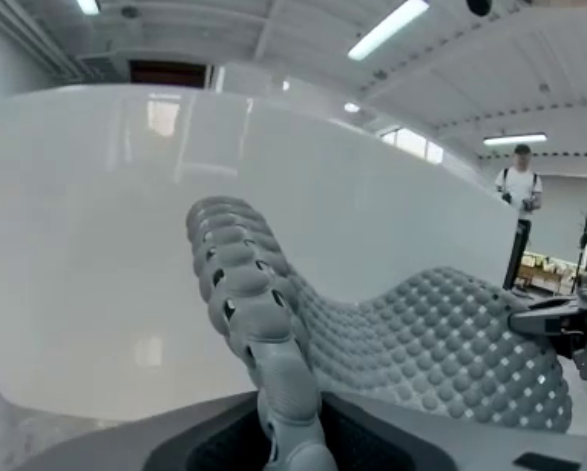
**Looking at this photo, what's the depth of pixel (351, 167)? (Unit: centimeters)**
roughly 44.6 cm

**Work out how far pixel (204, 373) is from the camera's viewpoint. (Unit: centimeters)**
roughly 42.7 cm

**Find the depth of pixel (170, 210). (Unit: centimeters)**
roughly 39.2 cm

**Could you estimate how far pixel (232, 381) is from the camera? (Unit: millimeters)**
roughly 440 mm

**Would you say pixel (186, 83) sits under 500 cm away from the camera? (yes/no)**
yes

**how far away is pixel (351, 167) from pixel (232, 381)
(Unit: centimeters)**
roughly 51.8 cm

